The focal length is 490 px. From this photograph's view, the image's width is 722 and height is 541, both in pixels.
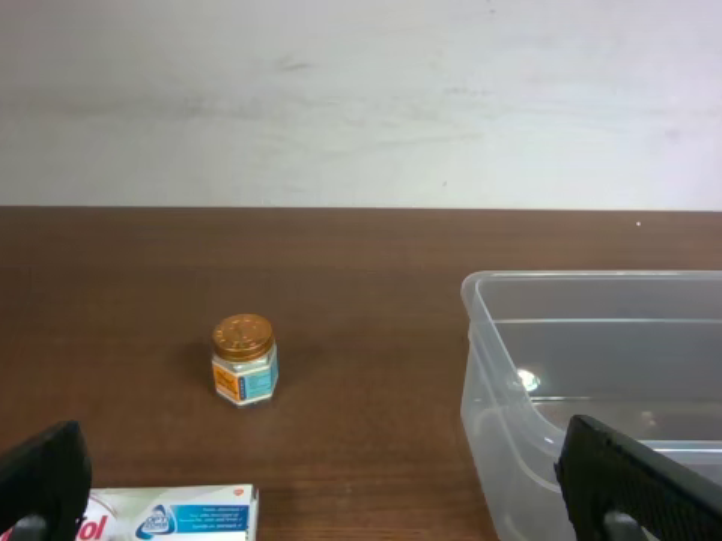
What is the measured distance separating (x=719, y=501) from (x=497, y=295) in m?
0.237

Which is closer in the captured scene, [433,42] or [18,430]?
[18,430]

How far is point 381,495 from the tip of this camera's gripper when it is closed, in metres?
0.209

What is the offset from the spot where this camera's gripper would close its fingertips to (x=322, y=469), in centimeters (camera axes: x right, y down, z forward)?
(-1.6, 8.6, 19.8)

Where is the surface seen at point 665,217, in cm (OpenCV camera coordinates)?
(39.3, -6.9, 65.3)

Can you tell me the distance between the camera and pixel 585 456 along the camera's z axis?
0.089 meters

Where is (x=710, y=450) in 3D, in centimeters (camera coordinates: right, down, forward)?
(13.4, 6.9, 19.5)

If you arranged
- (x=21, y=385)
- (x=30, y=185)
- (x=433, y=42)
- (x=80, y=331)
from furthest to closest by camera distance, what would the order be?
(x=30, y=185) > (x=433, y=42) > (x=80, y=331) > (x=21, y=385)

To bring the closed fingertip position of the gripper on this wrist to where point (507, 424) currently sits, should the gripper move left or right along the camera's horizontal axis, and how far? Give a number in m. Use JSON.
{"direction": "right", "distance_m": 0.076}

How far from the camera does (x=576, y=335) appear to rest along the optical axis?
317 mm

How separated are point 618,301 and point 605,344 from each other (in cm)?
3.3

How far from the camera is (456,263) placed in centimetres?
52.2

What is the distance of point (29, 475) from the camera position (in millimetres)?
74

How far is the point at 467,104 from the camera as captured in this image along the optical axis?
1.928ft

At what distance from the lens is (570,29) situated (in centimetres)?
55.4

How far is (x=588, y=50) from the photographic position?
0.566 meters

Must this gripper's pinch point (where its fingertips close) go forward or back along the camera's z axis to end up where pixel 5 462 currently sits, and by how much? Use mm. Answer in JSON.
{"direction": "back", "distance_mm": 24}

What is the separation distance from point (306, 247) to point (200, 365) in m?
0.213

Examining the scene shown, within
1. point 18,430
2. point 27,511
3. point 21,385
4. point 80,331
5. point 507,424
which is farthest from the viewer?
point 80,331

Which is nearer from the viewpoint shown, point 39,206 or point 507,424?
point 507,424

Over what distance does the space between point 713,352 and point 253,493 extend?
303 millimetres

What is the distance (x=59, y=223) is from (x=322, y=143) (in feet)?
1.101

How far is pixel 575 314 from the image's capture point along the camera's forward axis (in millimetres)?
309

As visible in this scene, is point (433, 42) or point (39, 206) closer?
point (433, 42)

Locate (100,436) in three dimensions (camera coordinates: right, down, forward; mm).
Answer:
(-168, 107, 302)

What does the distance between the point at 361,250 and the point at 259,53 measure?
9.88 inches

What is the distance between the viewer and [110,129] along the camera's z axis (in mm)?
571
